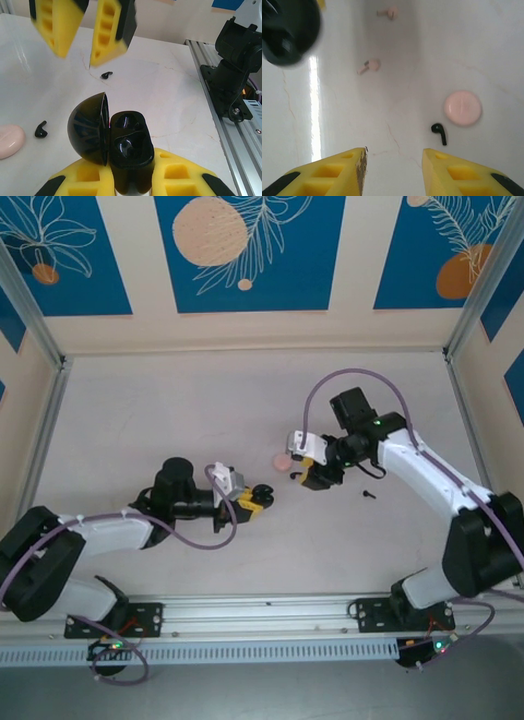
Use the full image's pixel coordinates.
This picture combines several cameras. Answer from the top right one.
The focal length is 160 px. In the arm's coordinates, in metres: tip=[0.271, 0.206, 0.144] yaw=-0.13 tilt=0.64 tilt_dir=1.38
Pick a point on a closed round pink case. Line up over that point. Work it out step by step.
Closed round pink case: at (462, 107)
Where the gripper would land: (389, 138)
Error right in the image ≈ 0.096 m
Error up in the image ≈ 0.042 m
Image right, in the arm's axes = (cos(yaw), sin(yaw)) = (cos(-0.13), sin(-0.13)) = (0.992, -0.130)
Image up, in the arm's axes = (-sin(yaw), cos(yaw)) = (0.130, 0.992)
Move = error right · image right + error up · image up = 0.096 · (0.992, -0.130) + 0.042 · (0.130, 0.992) = (0.101, 0.029) m
Goal = tip + move = (0.271, 0.206) + (0.101, 0.029) = (0.372, 0.235) m
Length of the move = √(0.101² + 0.029²) = 0.105 m
Lined up before the move (within 0.02 m)? 0.105 ≥ 0.02, so no
